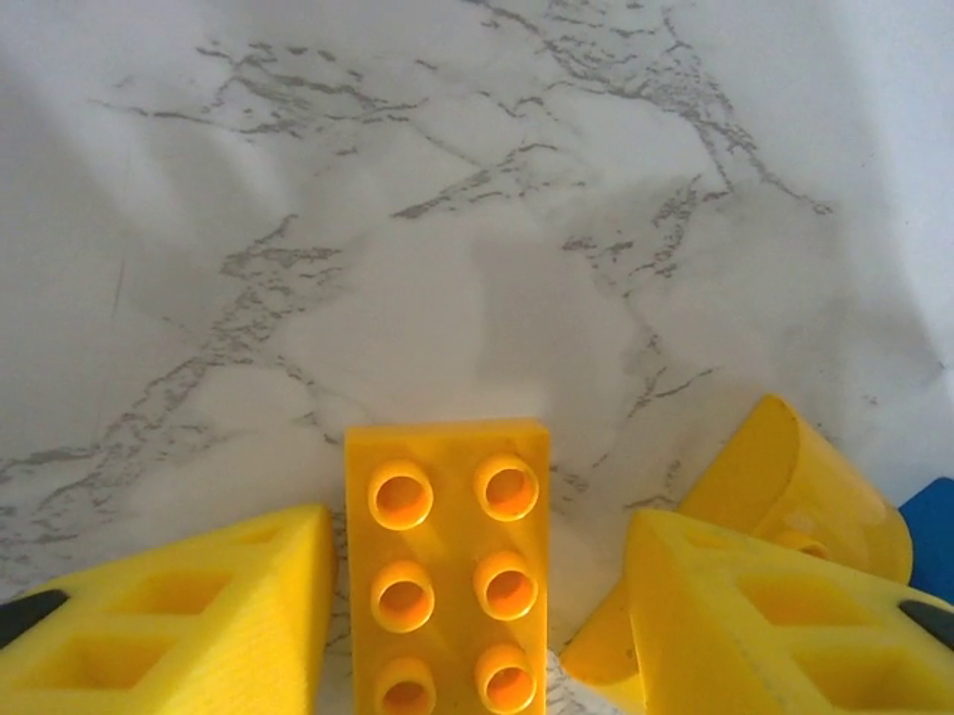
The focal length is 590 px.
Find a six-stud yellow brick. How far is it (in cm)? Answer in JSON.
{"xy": [447, 551], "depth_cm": 8.8}
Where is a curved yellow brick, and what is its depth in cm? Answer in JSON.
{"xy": [798, 477], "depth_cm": 9.2}
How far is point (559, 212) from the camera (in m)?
0.098
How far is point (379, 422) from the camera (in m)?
0.096
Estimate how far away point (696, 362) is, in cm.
10.6
